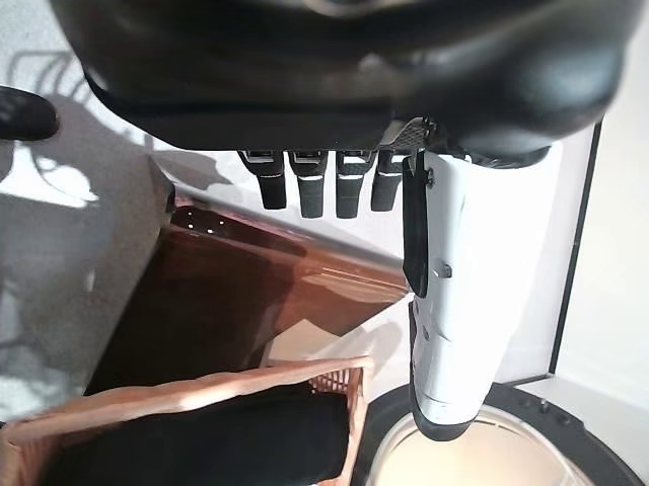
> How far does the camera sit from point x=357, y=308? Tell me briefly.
Point x=357, y=308 has a depth from the camera of 14.9 inches.
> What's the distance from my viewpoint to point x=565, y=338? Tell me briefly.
The image puts point x=565, y=338 at a depth of 52.7 inches.
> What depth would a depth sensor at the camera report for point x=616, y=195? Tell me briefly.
Point x=616, y=195 lies at roughly 45.1 inches from the camera.
